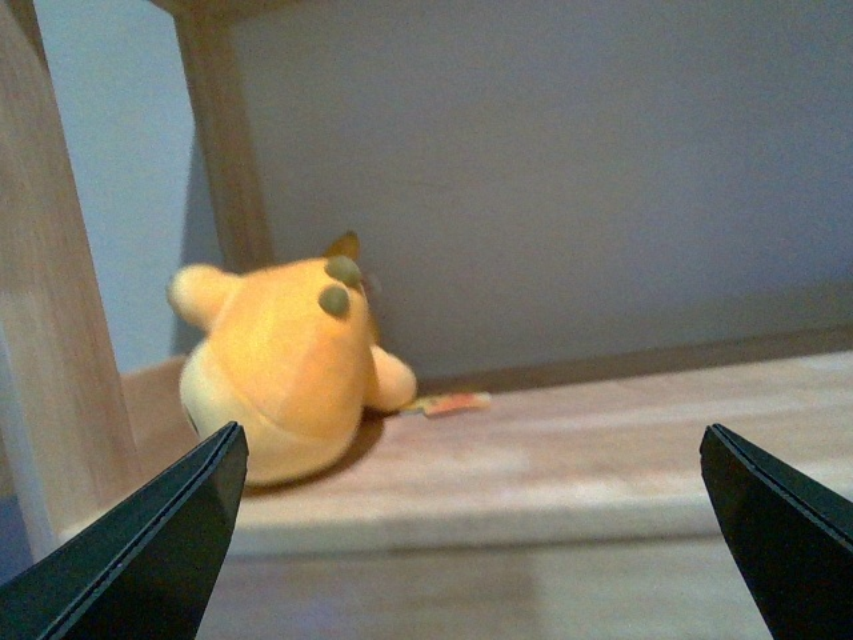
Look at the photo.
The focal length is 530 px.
Should you shift left or right to be lined up with the toy seen at (287, 367)?
Answer:
left
Operator question: is the wooden shelf board seen at (600, 440) to the gripper's left in this view? Return a boolean.
Answer:
false
